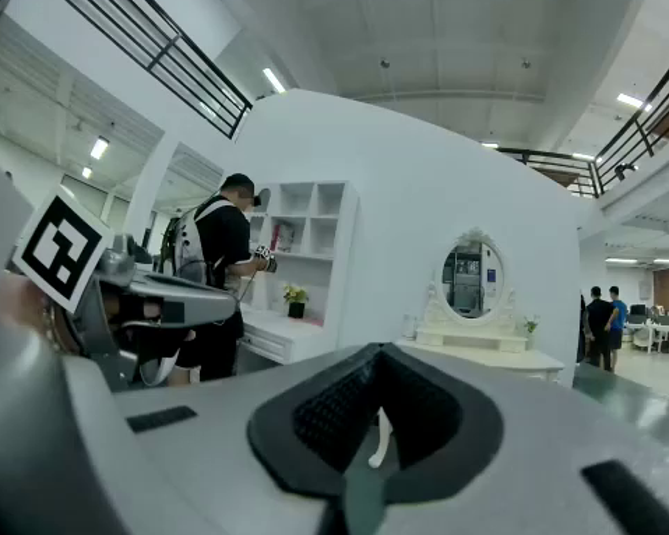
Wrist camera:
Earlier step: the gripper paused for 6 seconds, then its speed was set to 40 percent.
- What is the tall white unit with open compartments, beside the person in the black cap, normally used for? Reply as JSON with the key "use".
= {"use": "storing and displaying items"}
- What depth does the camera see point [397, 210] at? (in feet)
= 5.3
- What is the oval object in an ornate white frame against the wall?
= It is a mirror.
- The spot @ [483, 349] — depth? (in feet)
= 3.6
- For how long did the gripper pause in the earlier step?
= 6 seconds
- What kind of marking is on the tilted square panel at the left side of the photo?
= It has a black-and-white blocky pattern, like a fiducial marker.
